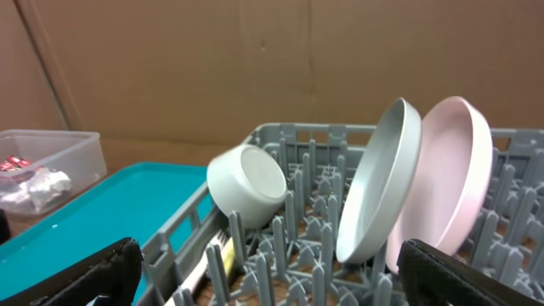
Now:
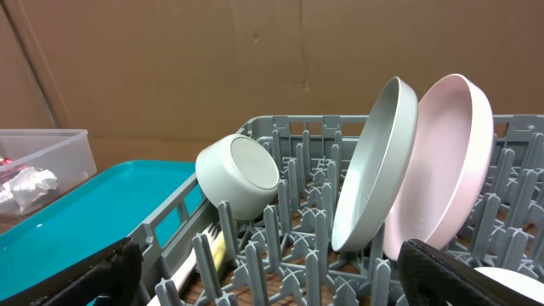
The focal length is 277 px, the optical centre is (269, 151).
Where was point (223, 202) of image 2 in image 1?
[234, 212]
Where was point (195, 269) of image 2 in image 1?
[206, 275]
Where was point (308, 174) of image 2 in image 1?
[313, 182]
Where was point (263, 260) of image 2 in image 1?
[271, 268]
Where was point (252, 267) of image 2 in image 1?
[261, 276]
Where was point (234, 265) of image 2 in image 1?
[242, 271]
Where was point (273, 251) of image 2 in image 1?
[280, 259]
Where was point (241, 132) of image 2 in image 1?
[250, 140]
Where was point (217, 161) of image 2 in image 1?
[227, 172]
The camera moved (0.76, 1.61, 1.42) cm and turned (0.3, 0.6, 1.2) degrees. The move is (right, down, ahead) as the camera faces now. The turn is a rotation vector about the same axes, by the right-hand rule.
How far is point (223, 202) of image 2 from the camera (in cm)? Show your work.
Same point in image 1: (234, 212)
Lens distortion: small
With the camera's turn undone = (234, 212) rotated by (-0.3, -0.6, -1.2) degrees = (232, 214)
Disparity in y = 214 - 202 = 12 px
Pixels from centre = 214 - 151 = 63 px
Depth = (focal length * move down - pixels from centre * move ahead) / disparity = (277 * 1.61 - 63 * 1.42) / 12 = (445.97 - 89.46) / 12 = 356.51 / 12 = 29.7 cm
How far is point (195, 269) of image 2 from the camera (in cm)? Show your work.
Same point in image 1: (206, 275)
Lens distortion: small
With the camera's turn undone = (206, 275) rotated by (-0.3, -0.6, -1.2) degrees = (205, 278)
Disparity in x = 205 - 195 = 10 px
Pixels from centre = 205 - 269 = -64 px
Depth = (focal length * move right - pixels from centre * move ahead) / disparity = (277 * 0.76 - (-64) * 1.42) / 10 = (210.52 - (-90.88)) / 10 = 301.4 / 10 = 30.1 cm
